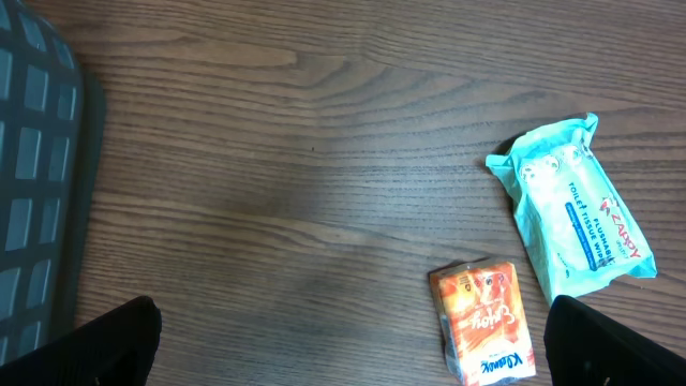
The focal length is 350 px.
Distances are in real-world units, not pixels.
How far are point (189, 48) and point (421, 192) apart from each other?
20.0 centimetres

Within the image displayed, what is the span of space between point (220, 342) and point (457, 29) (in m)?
0.29

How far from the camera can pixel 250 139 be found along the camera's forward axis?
0.25 metres

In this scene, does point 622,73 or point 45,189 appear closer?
point 45,189

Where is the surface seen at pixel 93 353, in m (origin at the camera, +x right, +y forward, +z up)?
(-0.049, 0.067, -0.031)

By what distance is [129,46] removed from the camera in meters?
0.25

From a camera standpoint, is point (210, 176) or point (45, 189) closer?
point (45, 189)

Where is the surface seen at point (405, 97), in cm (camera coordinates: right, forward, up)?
(4.5, 25.5, 7.2)

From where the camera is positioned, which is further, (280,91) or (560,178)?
(280,91)

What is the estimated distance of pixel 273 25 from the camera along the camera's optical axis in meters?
0.26

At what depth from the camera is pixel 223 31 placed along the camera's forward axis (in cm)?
25.5

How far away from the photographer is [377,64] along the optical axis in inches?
10.06

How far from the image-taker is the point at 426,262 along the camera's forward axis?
252mm

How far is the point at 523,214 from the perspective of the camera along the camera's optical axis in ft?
0.78

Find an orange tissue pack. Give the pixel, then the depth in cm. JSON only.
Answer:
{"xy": [485, 323], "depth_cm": 22.0}

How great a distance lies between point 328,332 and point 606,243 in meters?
0.20

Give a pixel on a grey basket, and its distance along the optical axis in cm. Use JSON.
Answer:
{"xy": [38, 182], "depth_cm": 18.6}

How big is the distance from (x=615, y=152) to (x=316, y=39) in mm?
237

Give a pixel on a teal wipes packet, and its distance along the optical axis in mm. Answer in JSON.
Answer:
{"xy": [573, 209], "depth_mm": 226}

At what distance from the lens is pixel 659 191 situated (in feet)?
0.84
